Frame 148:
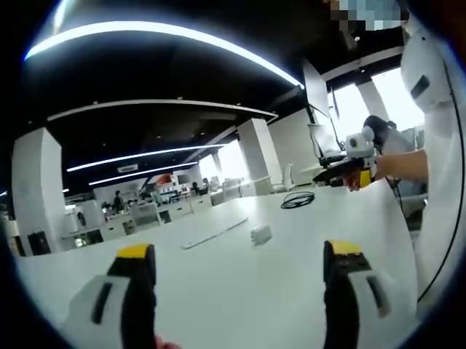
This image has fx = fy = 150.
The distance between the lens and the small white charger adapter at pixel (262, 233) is 0.4 m.
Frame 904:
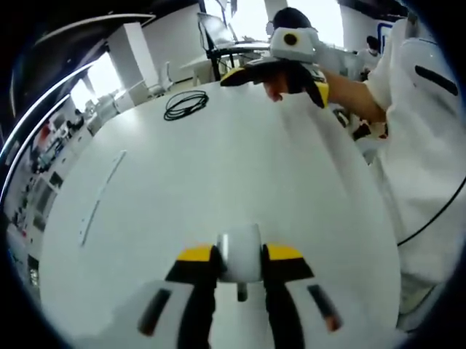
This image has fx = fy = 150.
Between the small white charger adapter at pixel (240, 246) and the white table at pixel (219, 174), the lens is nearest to the small white charger adapter.
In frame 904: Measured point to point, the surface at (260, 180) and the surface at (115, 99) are 3.0 m apart.
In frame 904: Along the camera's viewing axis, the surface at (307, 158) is 0.2 m out.
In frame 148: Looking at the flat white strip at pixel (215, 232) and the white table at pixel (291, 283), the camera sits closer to the white table.
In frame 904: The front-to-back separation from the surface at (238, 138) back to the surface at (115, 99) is 1.5 m.
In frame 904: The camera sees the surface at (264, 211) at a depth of 0.2 m.
